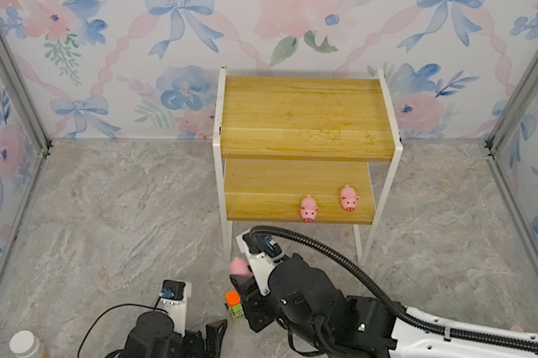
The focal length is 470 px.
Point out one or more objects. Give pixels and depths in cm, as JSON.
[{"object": "pink toy pig", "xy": [349, 196], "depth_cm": 88.3}, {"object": "white capped pill bottle", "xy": [25, 344], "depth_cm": 81.9}, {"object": "wooden two-tier white-frame shelf", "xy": [292, 149], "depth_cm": 75.9}]
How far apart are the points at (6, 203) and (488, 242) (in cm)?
108.8
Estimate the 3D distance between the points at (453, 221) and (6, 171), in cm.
103.1
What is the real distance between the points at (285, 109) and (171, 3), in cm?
37.1
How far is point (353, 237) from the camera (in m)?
1.04
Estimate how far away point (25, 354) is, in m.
0.81
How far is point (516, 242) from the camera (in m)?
1.05
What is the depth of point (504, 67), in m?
1.08
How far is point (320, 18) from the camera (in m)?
1.00
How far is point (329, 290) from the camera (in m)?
0.57
